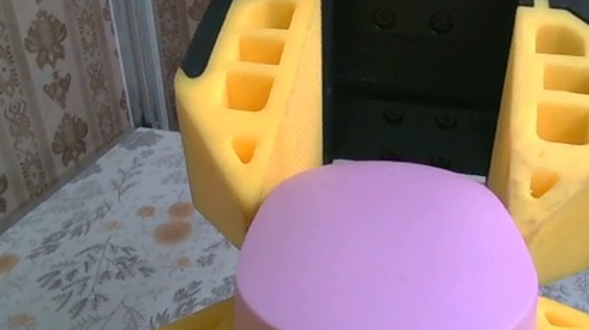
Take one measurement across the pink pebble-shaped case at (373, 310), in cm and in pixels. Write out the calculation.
Real size ≈ 3.4 cm
Endpoints: (235, 310), (536, 310)
Size in pixels = 536 - 235 = 301 px
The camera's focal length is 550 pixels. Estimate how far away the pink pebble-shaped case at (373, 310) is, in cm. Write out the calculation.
Distance = focal length * real size / size in pixels = 550 * 3.4 / 301 = 6.2 cm
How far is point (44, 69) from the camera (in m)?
0.661
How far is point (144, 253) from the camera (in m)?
0.557
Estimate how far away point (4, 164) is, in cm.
61.8
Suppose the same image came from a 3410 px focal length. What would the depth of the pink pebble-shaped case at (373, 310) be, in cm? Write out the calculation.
Distance = focal length * real size / size in pixels = 3410 * 3.4 / 301 = 38.5 cm
